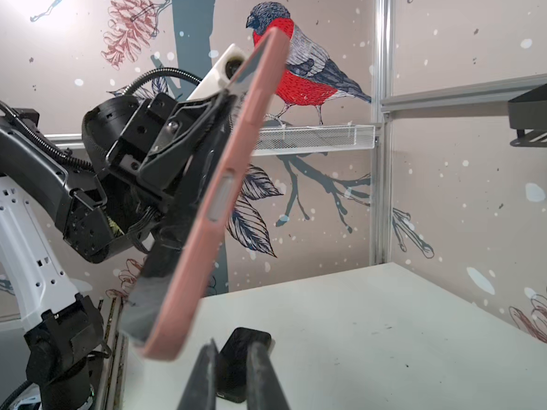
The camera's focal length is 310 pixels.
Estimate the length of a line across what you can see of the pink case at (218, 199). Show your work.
Physical size ≈ 13.9 cm
Edge pixels: (158, 359), (283, 32)
Apparent size = √((283 - 158)² + (359 - 32)²) = 350 px
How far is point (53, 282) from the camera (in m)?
0.427
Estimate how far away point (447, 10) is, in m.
0.692
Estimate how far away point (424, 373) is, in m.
0.490
